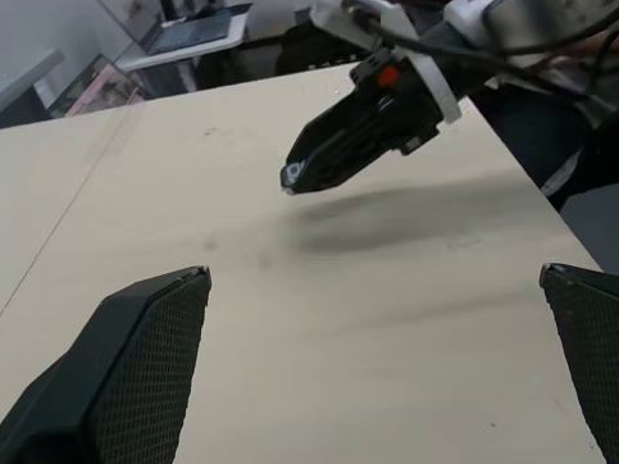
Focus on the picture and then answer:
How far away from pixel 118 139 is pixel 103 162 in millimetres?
59

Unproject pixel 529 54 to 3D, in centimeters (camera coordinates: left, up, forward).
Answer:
(-12.7, 10.2, 28.4)

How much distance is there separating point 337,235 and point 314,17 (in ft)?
0.463

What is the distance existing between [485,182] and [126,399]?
1.115 ft

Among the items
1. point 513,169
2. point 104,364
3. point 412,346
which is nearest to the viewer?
point 104,364

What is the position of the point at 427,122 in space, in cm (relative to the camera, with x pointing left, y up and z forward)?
(-7.3, 6.8, 31.0)

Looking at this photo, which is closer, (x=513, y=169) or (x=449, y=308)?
(x=449, y=308)

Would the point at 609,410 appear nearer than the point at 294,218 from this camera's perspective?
Yes

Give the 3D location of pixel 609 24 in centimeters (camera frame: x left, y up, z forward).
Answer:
(-16.0, 11.1, 26.0)

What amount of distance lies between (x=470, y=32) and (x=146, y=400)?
11.09 inches

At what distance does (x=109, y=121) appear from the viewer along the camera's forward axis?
0.663 meters

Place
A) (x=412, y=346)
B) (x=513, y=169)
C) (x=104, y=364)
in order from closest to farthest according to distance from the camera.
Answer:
(x=104, y=364)
(x=412, y=346)
(x=513, y=169)

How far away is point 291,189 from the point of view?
13.55 inches

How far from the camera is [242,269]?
1.135 feet

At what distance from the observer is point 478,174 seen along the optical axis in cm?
37.4

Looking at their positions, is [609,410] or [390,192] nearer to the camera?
[609,410]

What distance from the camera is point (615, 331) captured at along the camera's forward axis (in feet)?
0.246

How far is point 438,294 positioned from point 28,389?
24.9cm

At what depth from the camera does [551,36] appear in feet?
0.903

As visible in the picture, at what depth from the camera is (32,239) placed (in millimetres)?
448

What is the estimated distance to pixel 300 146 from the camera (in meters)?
0.337

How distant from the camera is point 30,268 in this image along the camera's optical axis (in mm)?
411

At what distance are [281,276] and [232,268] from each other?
39 millimetres
